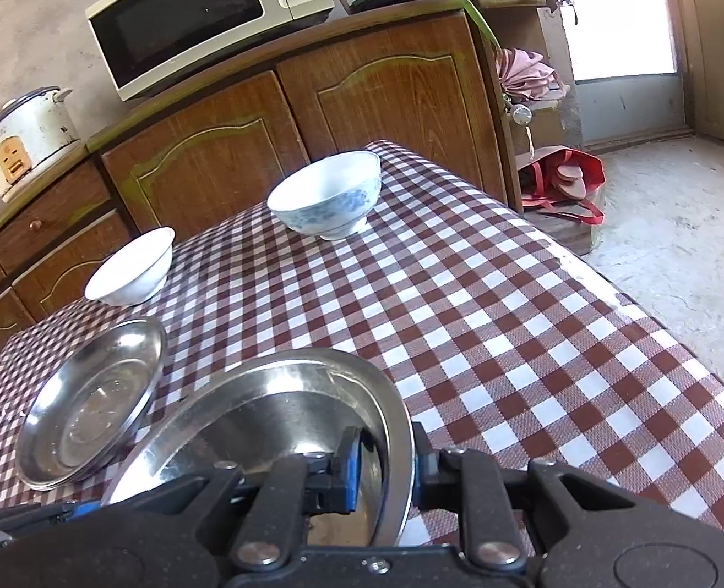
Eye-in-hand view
The distance from the camera to the point at 446,473 comes out to 90 mm.
From the point at 310,277 to the point at 124,83 it is 648 mm.
From the viewpoint of this photo, the point at 536,475 is 76 mm away.
Relative to the camera, the point at 648,242 sits at a depth of 936 mm.
Along the camera's viewing axis, the point at 331,356 is 166 mm out.
Seen from the camera, the point at 310,277 lies at a depth of 400 mm.
The point at 633,72 and the point at 124,83 differ in depth, and the closer of them is the point at 124,83.
The point at 648,242 and the point at 331,356 are 1131 mm apart.
